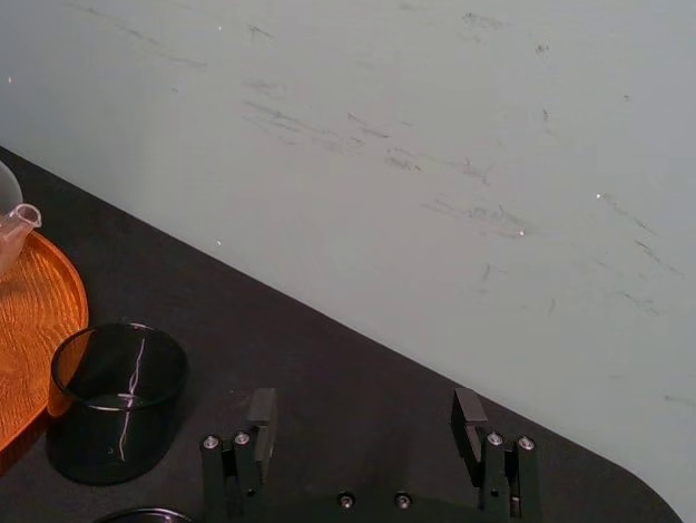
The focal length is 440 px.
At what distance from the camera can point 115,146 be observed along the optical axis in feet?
1.542

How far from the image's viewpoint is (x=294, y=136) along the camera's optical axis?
405 millimetres

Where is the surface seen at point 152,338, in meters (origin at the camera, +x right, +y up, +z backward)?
(-0.117, -0.046, -0.259)

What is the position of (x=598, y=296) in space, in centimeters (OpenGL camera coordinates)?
(21.3, -2.9, -36.9)

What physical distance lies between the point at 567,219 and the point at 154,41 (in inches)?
16.06

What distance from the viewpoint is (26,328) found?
0.966ft

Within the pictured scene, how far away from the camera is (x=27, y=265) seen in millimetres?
347

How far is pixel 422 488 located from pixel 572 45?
334 mm

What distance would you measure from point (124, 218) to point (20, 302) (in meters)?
0.180

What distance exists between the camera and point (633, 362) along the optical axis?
0.377 metres

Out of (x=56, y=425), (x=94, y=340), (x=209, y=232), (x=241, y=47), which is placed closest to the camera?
(x=56, y=425)

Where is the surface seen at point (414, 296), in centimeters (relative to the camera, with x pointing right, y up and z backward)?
(6.4, -3.3, -41.8)

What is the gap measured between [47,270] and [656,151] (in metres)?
0.480

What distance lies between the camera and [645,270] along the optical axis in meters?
0.352

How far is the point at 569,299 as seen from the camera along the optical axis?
37.7 cm

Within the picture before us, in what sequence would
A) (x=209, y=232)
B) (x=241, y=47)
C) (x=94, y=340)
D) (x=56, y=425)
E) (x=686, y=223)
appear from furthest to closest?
(x=209, y=232), (x=241, y=47), (x=686, y=223), (x=94, y=340), (x=56, y=425)

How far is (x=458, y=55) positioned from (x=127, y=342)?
12.33 inches

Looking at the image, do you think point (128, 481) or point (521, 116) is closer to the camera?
point (128, 481)

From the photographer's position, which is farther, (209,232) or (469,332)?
(209,232)

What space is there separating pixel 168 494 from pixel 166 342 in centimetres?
8.3

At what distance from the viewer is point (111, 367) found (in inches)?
10.24

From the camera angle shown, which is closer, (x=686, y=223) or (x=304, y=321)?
(x=686, y=223)

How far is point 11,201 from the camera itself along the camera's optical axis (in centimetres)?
30.7
